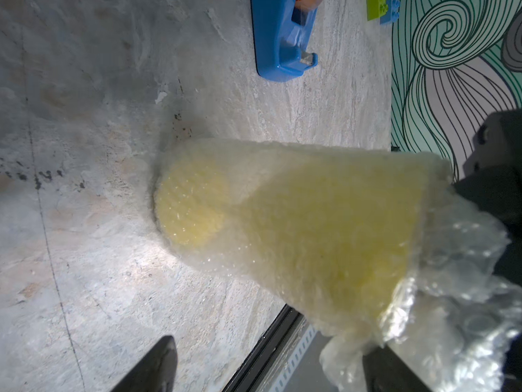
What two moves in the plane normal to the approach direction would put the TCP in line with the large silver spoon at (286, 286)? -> I'd need a view that shows the large silver spoon, and this one doesn't.
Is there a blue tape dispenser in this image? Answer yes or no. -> Yes.
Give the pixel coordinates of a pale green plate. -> This photo doesn't show any pale green plate.
